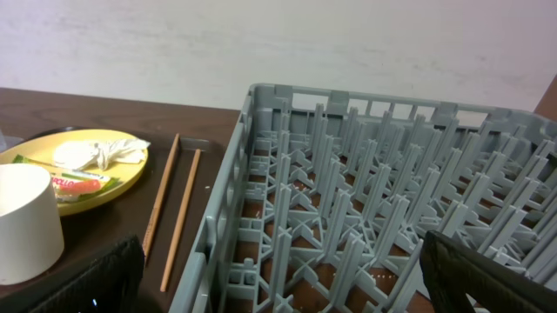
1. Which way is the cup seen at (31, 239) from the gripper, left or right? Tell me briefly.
Going by the photo, left.
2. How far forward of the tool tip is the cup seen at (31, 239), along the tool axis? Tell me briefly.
About 106 mm.
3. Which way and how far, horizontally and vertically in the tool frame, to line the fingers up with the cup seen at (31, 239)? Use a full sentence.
Move the gripper 201 mm to the left and 87 mm down.
